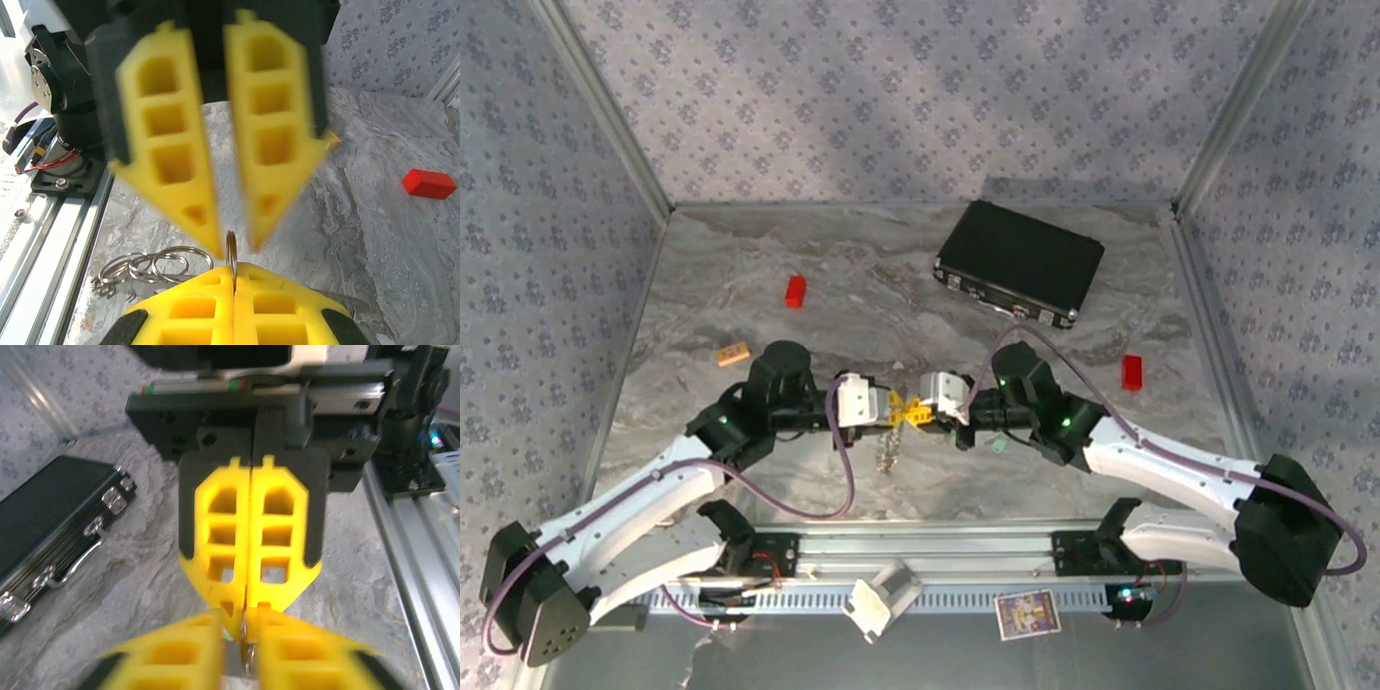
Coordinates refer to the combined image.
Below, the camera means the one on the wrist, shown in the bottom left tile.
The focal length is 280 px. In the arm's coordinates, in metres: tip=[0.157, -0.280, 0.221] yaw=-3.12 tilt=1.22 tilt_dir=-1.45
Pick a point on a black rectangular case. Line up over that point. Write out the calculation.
Black rectangular case: pixel (51, 525)
Where the gripper would land: (242, 630)
Error right in the picture ≈ -0.309 m
Error up in the picture ≈ 0.227 m
Picture right, in the arm's axes = (cos(yaw), sin(yaw)) = (cos(-3.12), sin(-3.12)) = (-1.000, -0.022)
Picture up, in the arm's axes = (-sin(yaw), cos(yaw)) = (0.022, -1.000)
Move = error right × picture right + error up × picture up = -0.309 × (-1.000, -0.022) + 0.227 × (0.022, -1.000) = (0.314, -0.220) m
Goal = tip + move = (0.157, -0.280) + (0.314, -0.220) = (0.471, -0.500) m
Distance to move = √(0.314² + (-0.220)²) = 0.383 m
Already lined up (within 0.02 m)? 0.383 ≥ 0.02, so no
